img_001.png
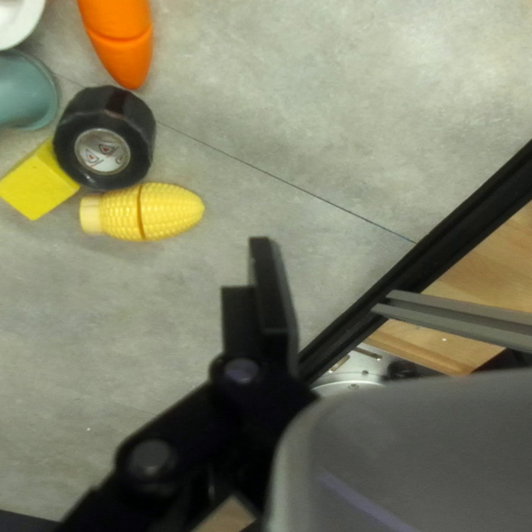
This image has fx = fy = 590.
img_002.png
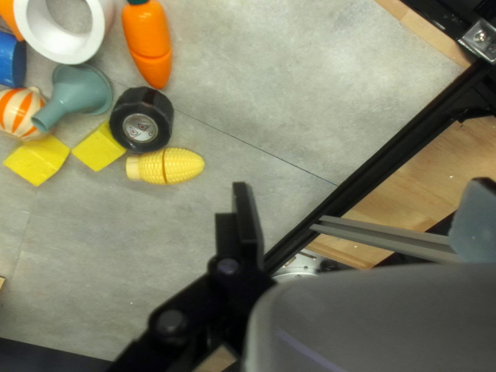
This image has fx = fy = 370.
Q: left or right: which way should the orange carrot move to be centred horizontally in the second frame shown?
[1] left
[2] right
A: 2
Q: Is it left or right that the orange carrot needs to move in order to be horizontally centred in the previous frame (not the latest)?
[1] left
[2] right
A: 2
